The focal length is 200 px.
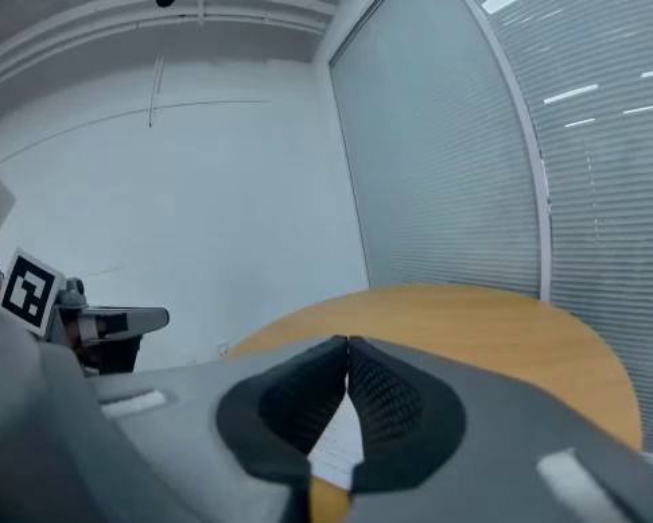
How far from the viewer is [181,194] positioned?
3.942 ft

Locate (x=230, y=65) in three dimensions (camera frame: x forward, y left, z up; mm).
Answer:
(1215, 882, 1637)

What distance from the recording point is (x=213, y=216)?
50.84 inches

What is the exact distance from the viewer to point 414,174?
0.882 metres

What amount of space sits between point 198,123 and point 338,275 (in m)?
1.598

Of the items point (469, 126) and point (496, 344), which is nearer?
point (496, 344)

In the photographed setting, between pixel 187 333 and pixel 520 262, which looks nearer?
pixel 520 262

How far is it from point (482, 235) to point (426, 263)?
13.47 inches

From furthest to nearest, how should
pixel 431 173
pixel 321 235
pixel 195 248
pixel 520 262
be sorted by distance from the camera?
pixel 321 235
pixel 195 248
pixel 431 173
pixel 520 262

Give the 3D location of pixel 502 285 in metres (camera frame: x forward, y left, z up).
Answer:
(0.622, -0.674, -0.110)

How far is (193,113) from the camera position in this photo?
116.6cm

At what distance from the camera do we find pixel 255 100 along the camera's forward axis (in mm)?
1327

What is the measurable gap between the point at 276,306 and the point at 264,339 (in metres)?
0.834

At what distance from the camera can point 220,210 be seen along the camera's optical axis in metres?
1.306

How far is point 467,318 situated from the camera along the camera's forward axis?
49.2cm

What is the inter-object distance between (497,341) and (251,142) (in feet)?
5.756

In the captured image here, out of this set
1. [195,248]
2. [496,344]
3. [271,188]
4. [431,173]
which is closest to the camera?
[496,344]

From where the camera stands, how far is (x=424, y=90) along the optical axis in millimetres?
668

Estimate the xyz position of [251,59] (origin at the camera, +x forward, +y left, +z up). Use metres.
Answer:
(1.269, 0.735, 1.756)

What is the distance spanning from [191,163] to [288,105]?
91.2 cm

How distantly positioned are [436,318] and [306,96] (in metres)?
1.937

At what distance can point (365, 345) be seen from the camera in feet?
0.343

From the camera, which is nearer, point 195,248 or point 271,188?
point 195,248
